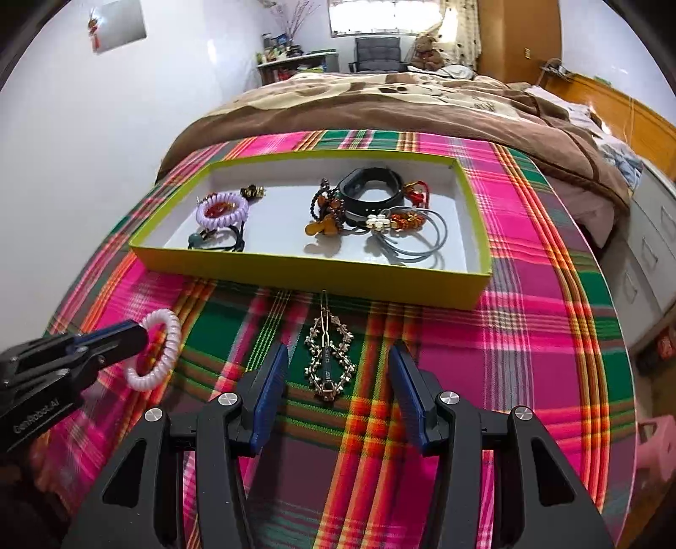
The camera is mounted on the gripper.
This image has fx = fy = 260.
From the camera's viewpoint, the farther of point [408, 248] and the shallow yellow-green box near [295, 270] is point [408, 248].
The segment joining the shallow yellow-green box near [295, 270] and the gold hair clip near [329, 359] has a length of 5.4 cm.
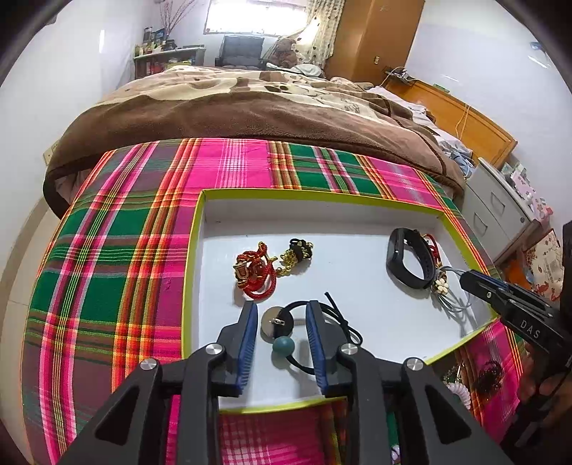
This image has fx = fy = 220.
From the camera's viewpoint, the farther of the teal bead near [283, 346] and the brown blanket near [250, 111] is the brown blanket.
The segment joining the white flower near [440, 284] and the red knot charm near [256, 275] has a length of 16.8 cm.
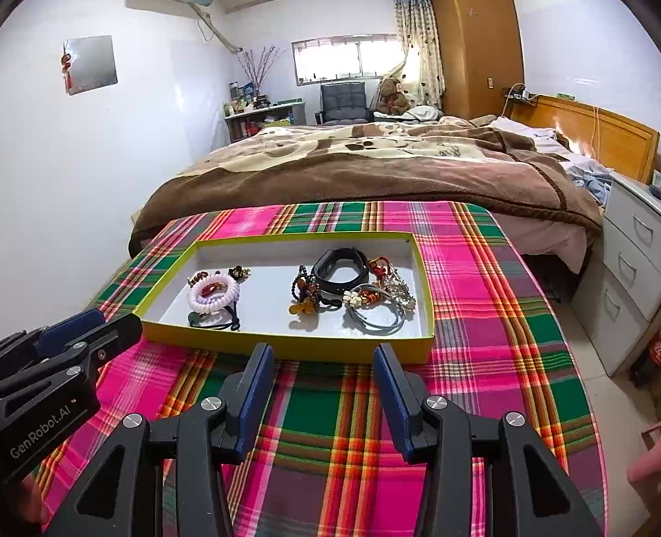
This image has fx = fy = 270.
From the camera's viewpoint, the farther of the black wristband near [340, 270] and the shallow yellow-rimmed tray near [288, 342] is the black wristband.
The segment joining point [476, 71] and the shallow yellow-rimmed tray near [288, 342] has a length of 238.5 cm.
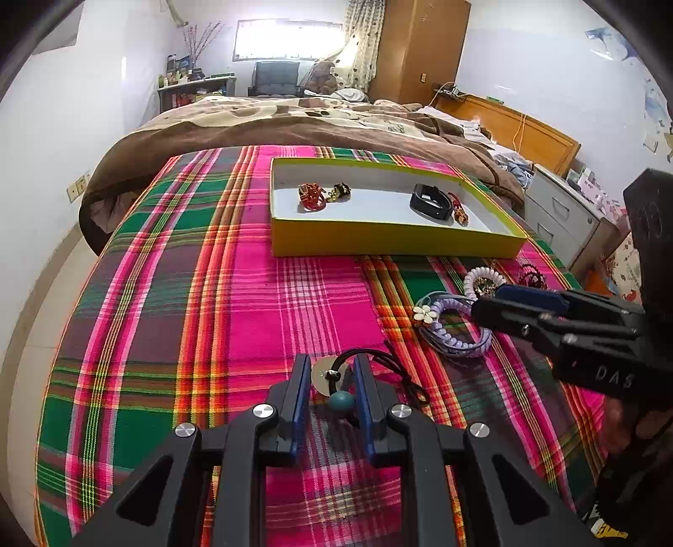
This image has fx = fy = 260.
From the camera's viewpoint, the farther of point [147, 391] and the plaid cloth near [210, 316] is the plaid cloth near [210, 316].
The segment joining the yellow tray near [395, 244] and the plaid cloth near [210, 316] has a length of 15.2 cm.
